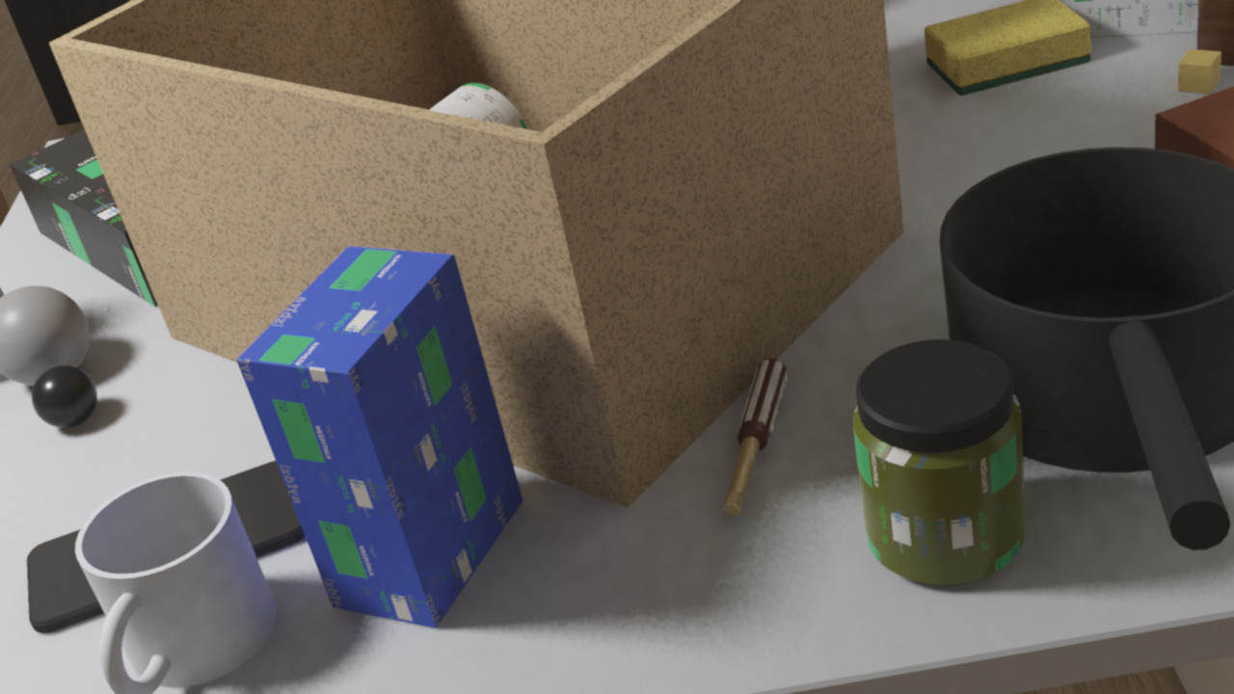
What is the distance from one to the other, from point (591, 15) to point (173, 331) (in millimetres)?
358

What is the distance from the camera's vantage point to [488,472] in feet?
2.646

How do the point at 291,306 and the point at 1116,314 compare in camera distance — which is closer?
the point at 291,306

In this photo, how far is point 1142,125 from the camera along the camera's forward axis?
1059 millimetres

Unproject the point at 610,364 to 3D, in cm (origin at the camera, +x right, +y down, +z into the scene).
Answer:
(-0.3, 0.9, 78.2)

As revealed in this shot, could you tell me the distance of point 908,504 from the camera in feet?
2.319

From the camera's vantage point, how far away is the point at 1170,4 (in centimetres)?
115.1

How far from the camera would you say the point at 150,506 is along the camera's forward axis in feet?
2.623

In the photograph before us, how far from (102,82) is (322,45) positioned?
0.203 metres

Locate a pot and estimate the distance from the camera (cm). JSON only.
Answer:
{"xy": [1108, 266], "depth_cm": 89.5}

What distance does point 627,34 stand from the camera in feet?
3.426

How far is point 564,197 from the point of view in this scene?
722 mm

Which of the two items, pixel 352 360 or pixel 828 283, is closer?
pixel 352 360

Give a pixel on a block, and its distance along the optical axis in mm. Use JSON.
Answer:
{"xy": [1199, 71], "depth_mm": 1072}

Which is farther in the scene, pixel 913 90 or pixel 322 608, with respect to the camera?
pixel 913 90

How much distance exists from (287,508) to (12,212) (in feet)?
1.821

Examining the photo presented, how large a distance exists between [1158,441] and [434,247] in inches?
14.66

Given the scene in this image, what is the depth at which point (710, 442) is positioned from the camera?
0.858 m

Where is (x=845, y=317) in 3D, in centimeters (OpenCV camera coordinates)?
(13.9, -1.8, 93.4)
